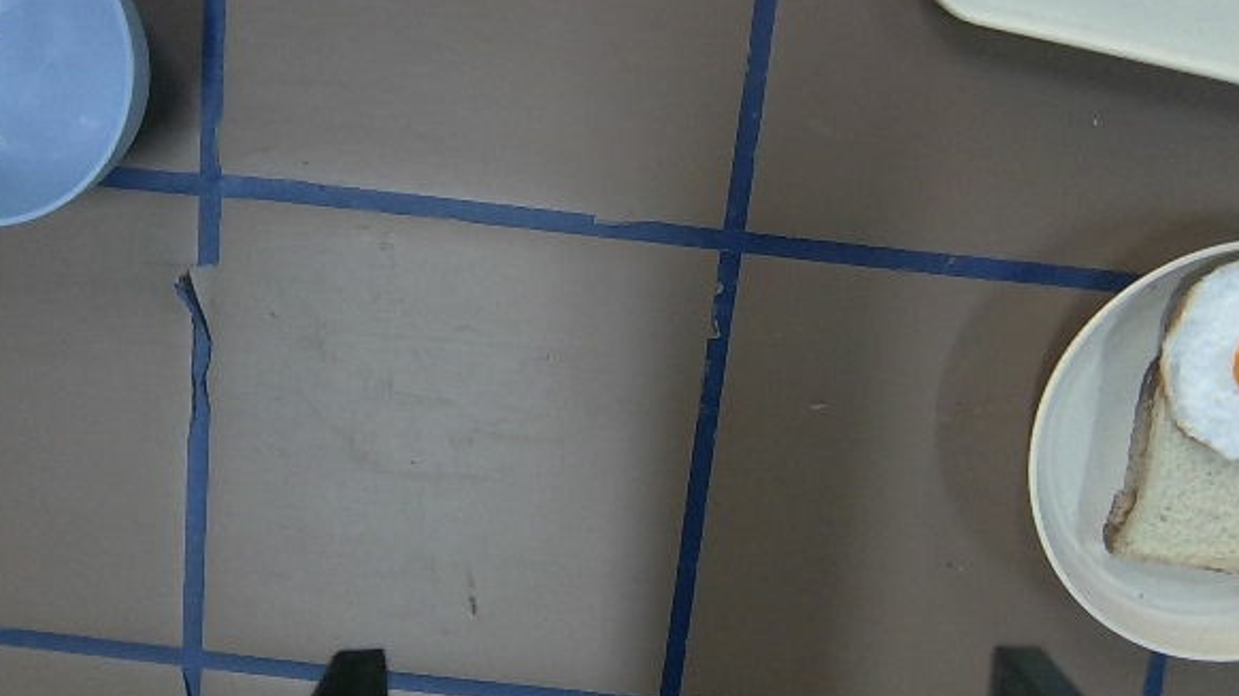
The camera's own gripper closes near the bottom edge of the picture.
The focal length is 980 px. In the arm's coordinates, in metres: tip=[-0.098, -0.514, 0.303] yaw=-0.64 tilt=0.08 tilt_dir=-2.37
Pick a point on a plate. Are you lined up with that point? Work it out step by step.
Plate: pixel (1191, 614)
Going straight down, the gripper lands at: (638, 324)
Offset right in the picture ≈ 0.268 m
Offset up in the picture ≈ -0.142 m
Picture right, in the arm's axes = (cos(yaw), sin(yaw)) = (cos(-0.64), sin(-0.64)) = (0.802, -0.597)
Picture up, in the arm's axes = (-sin(yaw), cos(yaw)) = (0.597, 0.802)
Move = offset right × picture right + offset up × picture up = 0.268 × (0.802, -0.597) + (-0.142) × (0.597, 0.802) = (0.130, -0.274) m
Goal = tip + move = (-0.098, -0.514) + (0.130, -0.274) = (0.032, -0.788) m
Length of the move = √(0.130² + (-0.274)²) = 0.303 m
Lined up (within 0.02 m)? 0.303 ≥ 0.02, so no
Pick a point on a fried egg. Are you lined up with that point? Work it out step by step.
Fried egg: pixel (1220, 348)
Going straight down, the gripper lands at: (638, 324)
Offset right in the picture ≈ 0.256 m
Offset up in the picture ≈ -0.005 m
Picture right, in the arm's axes = (cos(yaw), sin(yaw)) = (cos(-0.64), sin(-0.64)) = (0.802, -0.597)
Picture up, in the arm's axes = (-sin(yaw), cos(yaw)) = (0.597, 0.802)
Move = offset right × picture right + offset up × picture up = 0.256 × (0.802, -0.597) + (-0.005) × (0.597, 0.802) = (0.202, -0.157) m
Goal = tip + move = (-0.098, -0.514) + (0.202, -0.157) = (0.104, -0.671) m
Length of the move = √(0.202² + (-0.157)²) = 0.256 m
Lined up (within 0.02 m)? 0.256 ≥ 0.02, so no
